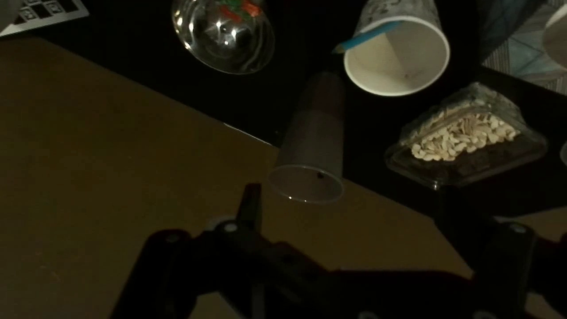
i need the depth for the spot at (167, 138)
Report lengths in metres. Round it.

0.56 metres.

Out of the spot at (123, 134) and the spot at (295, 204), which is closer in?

The spot at (123, 134).

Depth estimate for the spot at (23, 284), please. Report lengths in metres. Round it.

0.39 metres.

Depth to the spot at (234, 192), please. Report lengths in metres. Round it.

0.58 metres.

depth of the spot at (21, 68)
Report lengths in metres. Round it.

0.49 metres.

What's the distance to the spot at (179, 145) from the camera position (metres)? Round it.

0.57 metres.

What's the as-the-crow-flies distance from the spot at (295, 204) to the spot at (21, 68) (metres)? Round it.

0.49 metres.

